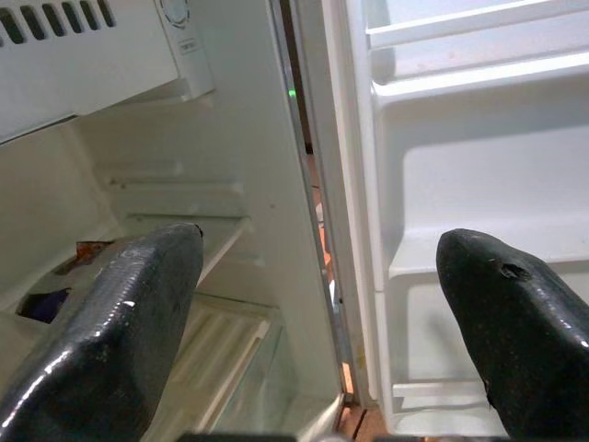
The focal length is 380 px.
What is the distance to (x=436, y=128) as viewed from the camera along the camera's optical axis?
380 millimetres

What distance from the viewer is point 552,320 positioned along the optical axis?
0.200ft

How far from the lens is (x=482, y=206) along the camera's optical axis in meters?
0.425

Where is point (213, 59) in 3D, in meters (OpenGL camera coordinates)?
(-0.086, 0.176, -0.394)

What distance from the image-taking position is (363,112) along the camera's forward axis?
304 millimetres

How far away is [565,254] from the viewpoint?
385 millimetres

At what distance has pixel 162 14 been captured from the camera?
343mm

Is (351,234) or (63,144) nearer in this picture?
(351,234)

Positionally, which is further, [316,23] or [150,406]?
[316,23]

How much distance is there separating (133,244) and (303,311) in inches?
21.47

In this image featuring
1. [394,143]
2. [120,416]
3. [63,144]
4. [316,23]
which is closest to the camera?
[120,416]

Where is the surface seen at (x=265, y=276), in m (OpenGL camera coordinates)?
(-0.045, -0.084, -0.579)

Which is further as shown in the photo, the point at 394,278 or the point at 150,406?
the point at 394,278

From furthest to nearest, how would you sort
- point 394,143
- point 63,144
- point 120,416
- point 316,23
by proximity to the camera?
point 63,144 > point 394,143 > point 316,23 > point 120,416

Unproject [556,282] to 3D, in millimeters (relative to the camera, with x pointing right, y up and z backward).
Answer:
(49, -11, -67)

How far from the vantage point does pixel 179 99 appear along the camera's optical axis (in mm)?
386

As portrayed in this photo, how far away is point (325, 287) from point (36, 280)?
39.1 cm

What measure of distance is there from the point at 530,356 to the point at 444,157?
366 mm

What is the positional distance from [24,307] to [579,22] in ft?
1.856

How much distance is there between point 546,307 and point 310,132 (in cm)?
36.4

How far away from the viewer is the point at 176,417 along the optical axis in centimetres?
45.9

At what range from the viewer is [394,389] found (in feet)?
1.758

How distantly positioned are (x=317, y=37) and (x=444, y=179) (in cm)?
20.5
